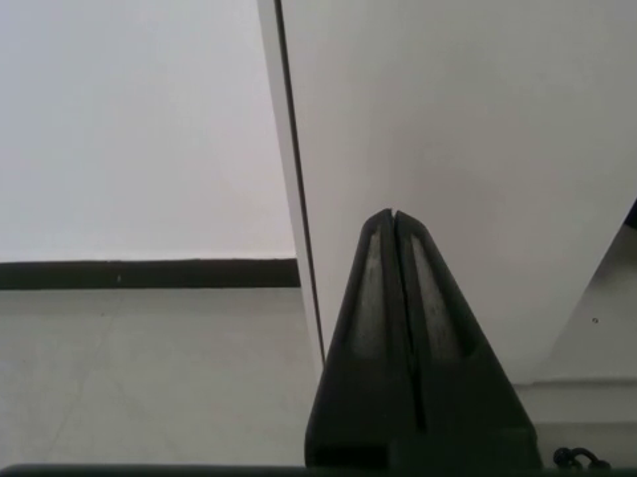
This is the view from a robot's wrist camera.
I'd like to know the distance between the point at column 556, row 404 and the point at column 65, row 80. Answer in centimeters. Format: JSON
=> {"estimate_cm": 71.6}
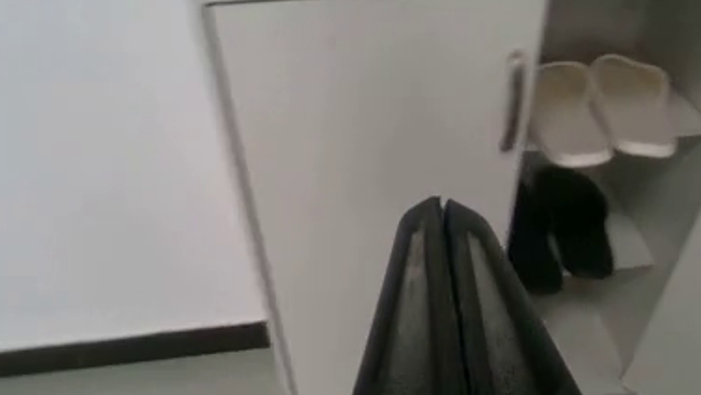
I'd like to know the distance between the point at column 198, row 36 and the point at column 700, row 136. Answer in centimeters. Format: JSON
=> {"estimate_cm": 50.1}
